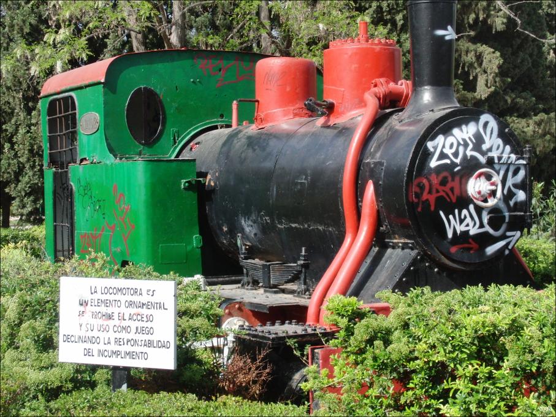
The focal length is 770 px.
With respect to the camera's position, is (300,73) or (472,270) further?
(300,73)

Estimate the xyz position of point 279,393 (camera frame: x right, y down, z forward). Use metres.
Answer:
(0.01, 1.29, 5.39)

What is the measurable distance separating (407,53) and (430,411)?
15430mm

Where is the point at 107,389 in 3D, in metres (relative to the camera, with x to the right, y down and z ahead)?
(-1.07, 1.13, 4.83)

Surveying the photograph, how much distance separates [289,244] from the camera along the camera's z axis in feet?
19.6

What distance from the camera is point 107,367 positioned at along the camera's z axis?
511 centimetres

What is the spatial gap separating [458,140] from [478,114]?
0.89ft

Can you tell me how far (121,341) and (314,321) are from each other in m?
1.23

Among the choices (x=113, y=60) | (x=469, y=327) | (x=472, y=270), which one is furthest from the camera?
(x=113, y=60)

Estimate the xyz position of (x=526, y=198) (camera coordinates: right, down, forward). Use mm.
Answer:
(1725, -70, 5352)

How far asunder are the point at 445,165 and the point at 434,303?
3.56ft

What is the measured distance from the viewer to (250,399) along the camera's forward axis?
5094 millimetres

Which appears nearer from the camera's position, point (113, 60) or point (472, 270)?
point (472, 270)

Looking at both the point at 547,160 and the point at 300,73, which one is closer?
the point at 300,73

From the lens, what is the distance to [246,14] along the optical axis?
15.7 m

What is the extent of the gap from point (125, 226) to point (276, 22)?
11408mm

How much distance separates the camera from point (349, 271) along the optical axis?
5027 millimetres

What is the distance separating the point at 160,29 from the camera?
47.8ft

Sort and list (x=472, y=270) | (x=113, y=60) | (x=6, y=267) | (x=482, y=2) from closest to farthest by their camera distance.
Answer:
(x=472, y=270)
(x=6, y=267)
(x=113, y=60)
(x=482, y=2)

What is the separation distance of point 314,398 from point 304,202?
1620mm

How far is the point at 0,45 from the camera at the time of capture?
70.8 feet

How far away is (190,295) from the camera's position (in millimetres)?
5477

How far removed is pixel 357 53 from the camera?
19.9 feet
